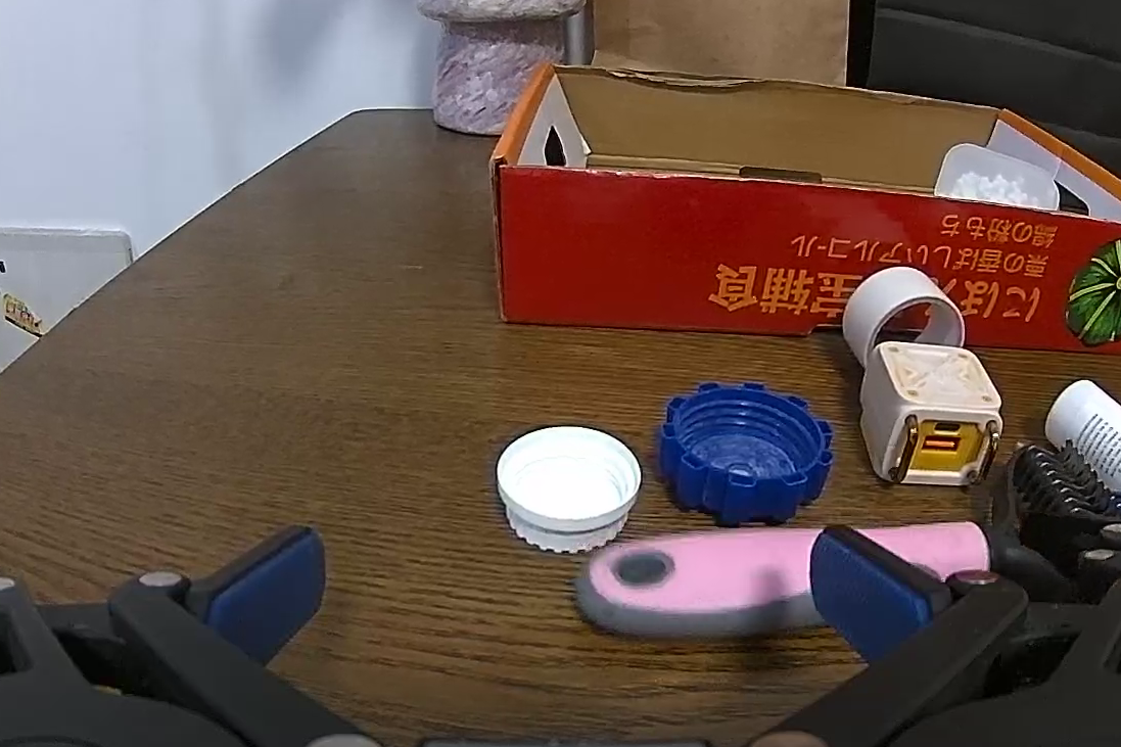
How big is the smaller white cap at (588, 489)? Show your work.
True size ~ 4.0 cm
Edges: (499, 489), (639, 489)
Size in pixels = 639 - 499 = 140 px
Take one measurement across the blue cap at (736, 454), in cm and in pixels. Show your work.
True size ~ 5.3 cm
Edges: (659, 456), (831, 452)
Size in pixels = sqrt((831 - 659)**2 + (456 - 452)**2) = 172 px
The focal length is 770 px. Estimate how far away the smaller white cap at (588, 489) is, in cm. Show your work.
Distance from the camera = focal length * true size / size in pixels = 770 * 4.0 / 140 = 22.0 cm
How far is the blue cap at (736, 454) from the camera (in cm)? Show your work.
Distance from the camera = focal length * true size / size in pixels = 770 * 5.3 / 172 = 23.7 cm
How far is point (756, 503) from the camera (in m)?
0.21
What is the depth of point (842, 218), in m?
0.29
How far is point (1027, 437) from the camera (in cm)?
25.9
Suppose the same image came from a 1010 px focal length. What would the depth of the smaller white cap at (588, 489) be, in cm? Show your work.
Distance from the camera = focal length * true size / size in pixels = 1010 * 4.0 / 140 = 28.9 cm
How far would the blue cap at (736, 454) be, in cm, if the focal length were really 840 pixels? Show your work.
Distance from the camera = focal length * true size / size in pixels = 840 * 5.3 / 172 = 25.9 cm
